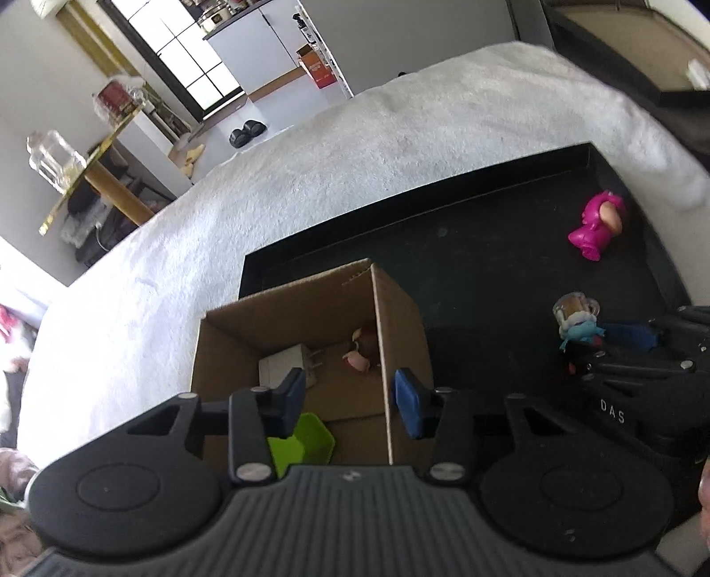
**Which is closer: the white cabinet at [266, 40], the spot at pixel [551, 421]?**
Looks like the spot at pixel [551, 421].

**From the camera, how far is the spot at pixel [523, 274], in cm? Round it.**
It's roughly 24 cm from the lens.

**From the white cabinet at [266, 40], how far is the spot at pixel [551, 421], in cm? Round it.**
Best guess: 260 cm.

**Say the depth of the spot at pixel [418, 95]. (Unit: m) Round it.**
0.45 m, roughly.

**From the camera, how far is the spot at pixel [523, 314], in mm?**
The depth is 226 mm.

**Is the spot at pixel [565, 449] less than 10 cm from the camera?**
yes

